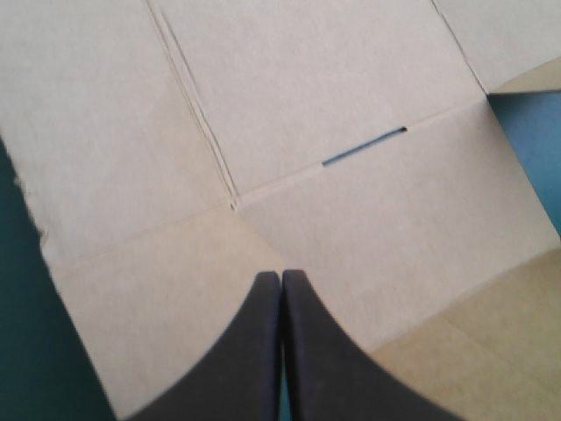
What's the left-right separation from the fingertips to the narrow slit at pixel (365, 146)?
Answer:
My estimate is 0.056 metres right.
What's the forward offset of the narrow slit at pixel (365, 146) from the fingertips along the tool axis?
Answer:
0.168 metres along the approach axis.
